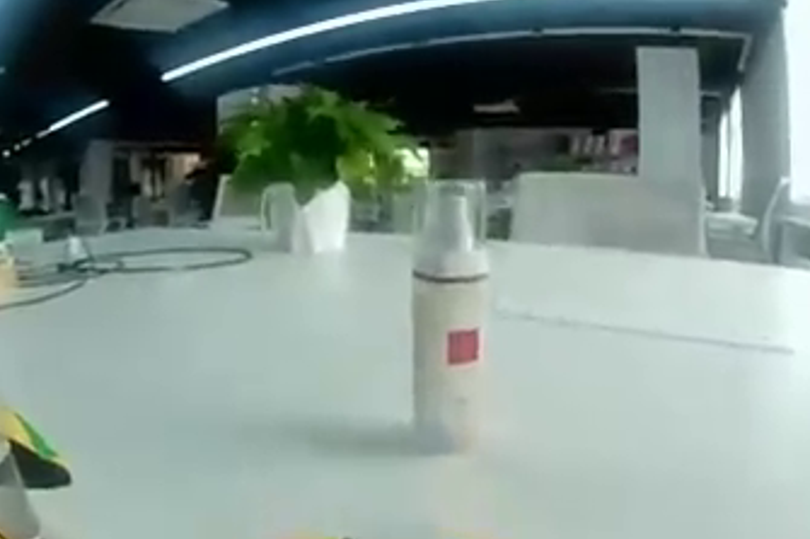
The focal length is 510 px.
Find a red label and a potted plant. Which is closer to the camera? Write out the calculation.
Red label: at (463, 344), depth ≈ 21.8 cm
Potted plant: at (308, 151), depth ≈ 82.2 cm
Compare the depths: 21.8 < 82.2
Closer to the camera: red label
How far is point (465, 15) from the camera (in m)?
3.918
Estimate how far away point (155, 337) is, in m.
0.404
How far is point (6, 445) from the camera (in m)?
0.123
